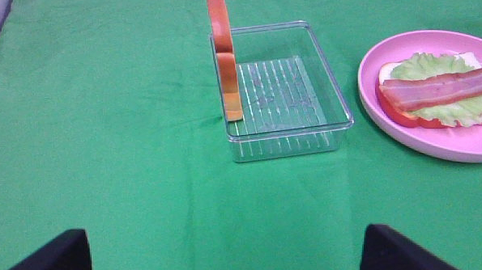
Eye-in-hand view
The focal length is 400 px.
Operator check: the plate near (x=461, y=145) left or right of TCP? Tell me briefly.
It's right for the plate near (x=461, y=145).
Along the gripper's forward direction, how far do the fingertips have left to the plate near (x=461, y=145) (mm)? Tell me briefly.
Looks like 308 mm.
